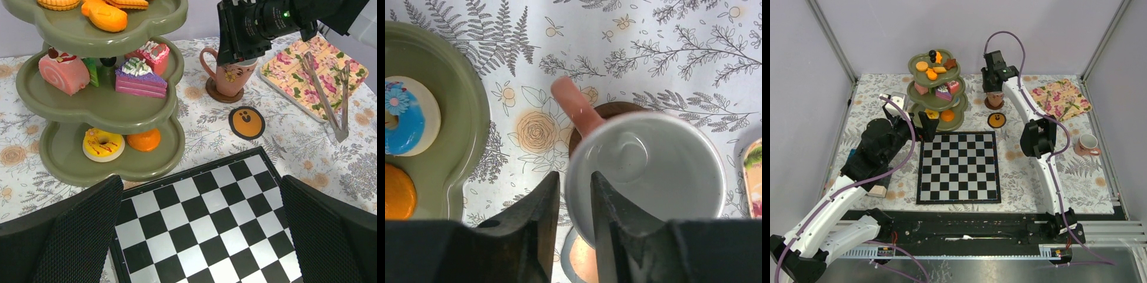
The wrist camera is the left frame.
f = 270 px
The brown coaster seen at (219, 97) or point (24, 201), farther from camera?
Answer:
brown coaster seen at (219, 97)
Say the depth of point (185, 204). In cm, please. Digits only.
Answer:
43.4
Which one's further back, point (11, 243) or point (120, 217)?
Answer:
point (120, 217)
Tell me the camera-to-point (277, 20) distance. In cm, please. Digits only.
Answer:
35.1
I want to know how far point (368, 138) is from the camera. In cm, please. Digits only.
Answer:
60.4
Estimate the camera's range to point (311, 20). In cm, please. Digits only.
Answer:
30.9
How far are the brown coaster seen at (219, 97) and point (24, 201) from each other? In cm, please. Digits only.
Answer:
41.3
